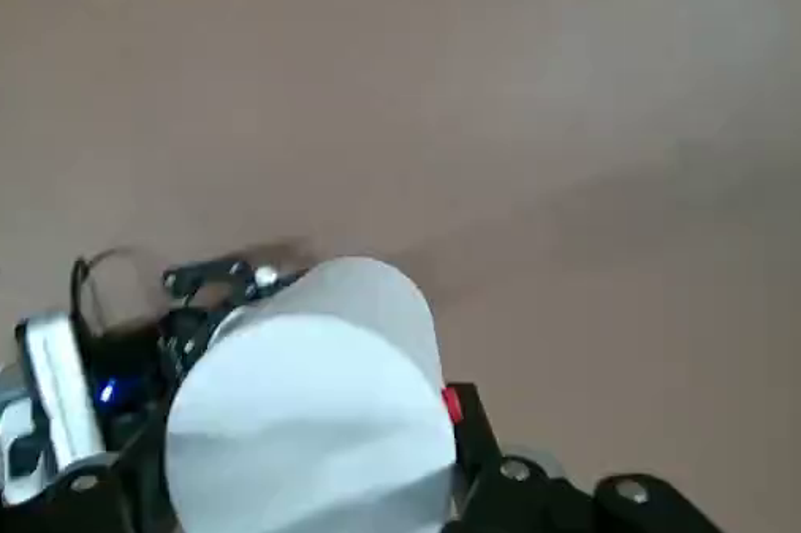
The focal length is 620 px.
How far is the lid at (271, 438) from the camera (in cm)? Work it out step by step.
True size ≈ 5.5 cm
Opposite edges: (168, 438), (453, 438)
Size in pixels = 453 - 168 = 285 px
Depth = focal length × true size / size in pixels = 620 × 5.5 / 285 = 12.0 cm
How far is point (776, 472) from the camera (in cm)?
46.8
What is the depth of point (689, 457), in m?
0.473
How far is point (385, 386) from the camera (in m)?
0.116
